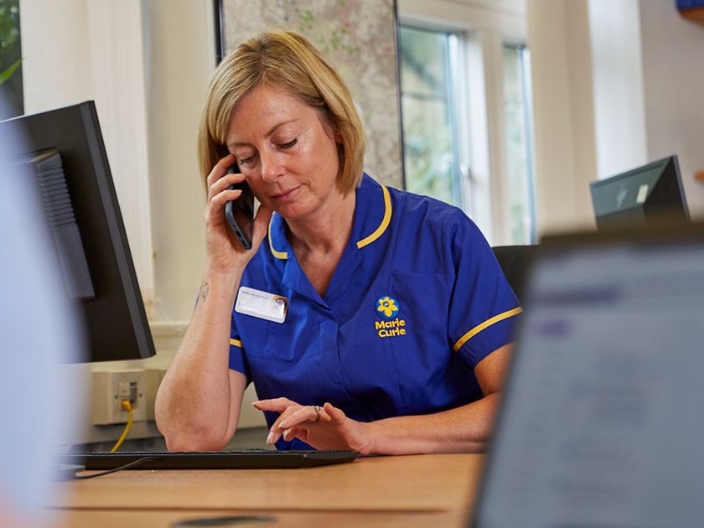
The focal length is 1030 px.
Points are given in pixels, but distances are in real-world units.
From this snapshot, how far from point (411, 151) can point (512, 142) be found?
523 mm

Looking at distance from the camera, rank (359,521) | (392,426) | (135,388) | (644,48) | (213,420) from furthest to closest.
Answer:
(644,48) → (135,388) → (213,420) → (392,426) → (359,521)

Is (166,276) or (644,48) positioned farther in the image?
(644,48)

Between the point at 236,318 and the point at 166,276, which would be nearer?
the point at 236,318

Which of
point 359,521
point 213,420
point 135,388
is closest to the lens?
point 359,521

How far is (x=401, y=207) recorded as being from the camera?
1782 millimetres

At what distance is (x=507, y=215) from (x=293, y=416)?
293cm

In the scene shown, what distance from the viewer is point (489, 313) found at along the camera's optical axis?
5.36ft

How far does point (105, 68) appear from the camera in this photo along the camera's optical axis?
8.07 ft

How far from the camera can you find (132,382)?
234cm

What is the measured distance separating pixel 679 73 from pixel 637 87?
0.26 m

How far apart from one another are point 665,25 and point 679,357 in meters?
3.69

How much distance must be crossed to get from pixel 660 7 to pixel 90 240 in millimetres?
3079

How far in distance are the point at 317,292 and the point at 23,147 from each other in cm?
59

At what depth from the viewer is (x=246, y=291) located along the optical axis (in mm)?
1793

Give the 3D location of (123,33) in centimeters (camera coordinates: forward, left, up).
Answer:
(247, 55, 56)

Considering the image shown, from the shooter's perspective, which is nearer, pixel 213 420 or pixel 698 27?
pixel 213 420

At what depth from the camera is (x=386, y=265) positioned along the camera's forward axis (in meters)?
1.70

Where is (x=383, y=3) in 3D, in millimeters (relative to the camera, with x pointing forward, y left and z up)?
(3247, -98, 817)

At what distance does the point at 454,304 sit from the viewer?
65.1 inches

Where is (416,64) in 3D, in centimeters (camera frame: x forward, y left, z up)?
(393, -25, 75)

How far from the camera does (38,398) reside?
0.29 meters

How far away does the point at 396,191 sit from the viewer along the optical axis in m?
1.86
